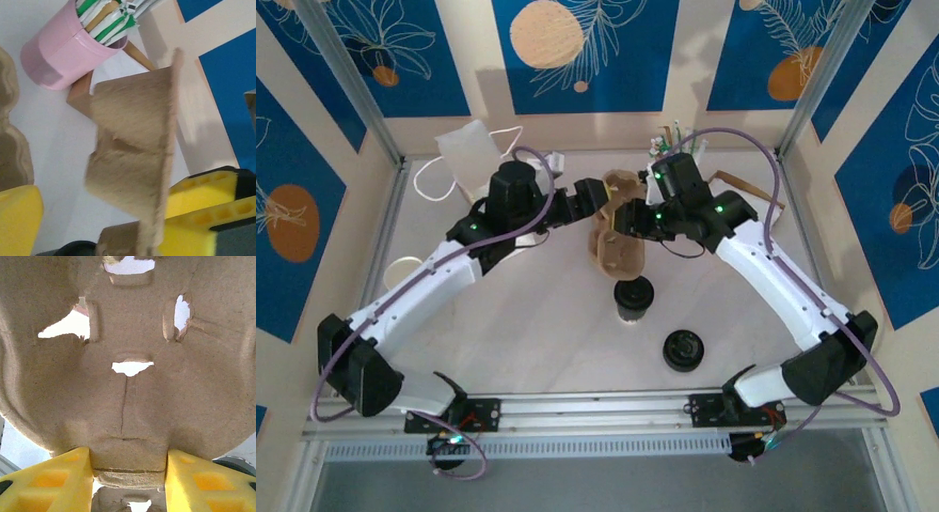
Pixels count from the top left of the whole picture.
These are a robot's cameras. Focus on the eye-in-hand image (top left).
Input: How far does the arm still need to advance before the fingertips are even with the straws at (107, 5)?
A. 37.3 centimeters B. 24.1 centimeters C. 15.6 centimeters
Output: B
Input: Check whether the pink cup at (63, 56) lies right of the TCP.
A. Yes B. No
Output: B
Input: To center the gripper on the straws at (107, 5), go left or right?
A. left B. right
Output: A
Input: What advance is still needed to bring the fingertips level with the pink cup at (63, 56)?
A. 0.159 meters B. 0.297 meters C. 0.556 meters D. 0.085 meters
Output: B
